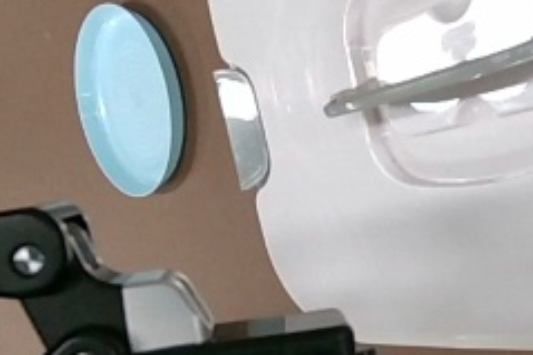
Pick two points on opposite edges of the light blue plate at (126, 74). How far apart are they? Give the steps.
True size ≈ 18.4 cm
Edge pixels: (118, 5), (141, 195)
Size in the image = √((141 - 118)² + (195 - 5)²) = 191 px
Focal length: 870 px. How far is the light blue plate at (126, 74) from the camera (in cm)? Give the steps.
Depth = focal length · true size / size in the image = 870 · 18.4 / 191 = 83.8 cm
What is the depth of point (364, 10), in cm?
37.7
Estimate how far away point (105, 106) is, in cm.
87.3
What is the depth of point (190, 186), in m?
0.806
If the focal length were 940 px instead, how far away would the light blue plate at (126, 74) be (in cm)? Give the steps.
Depth = focal length · true size / size in the image = 940 · 18.4 / 191 = 90.6 cm
